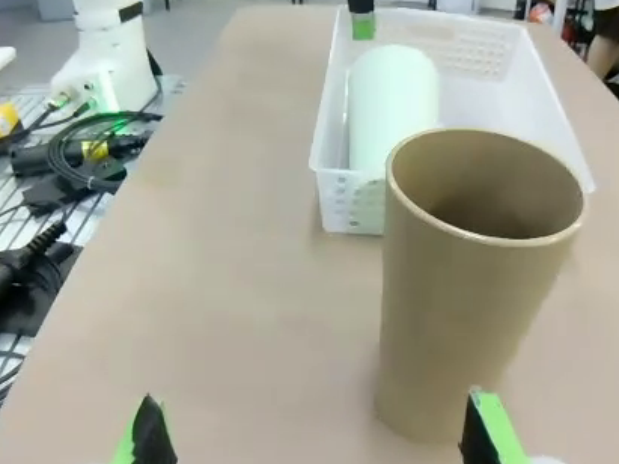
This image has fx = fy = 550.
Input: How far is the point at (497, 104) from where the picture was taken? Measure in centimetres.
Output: Its depth is about 60cm.
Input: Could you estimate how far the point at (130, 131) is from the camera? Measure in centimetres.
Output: Looks like 84cm.
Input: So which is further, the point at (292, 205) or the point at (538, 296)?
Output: The point at (292, 205) sits farther back.
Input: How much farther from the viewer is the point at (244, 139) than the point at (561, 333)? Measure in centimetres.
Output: Around 20cm, I think.
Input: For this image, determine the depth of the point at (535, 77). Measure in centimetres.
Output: Approximately 49cm.
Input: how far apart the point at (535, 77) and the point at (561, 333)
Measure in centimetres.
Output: Estimated: 26cm.
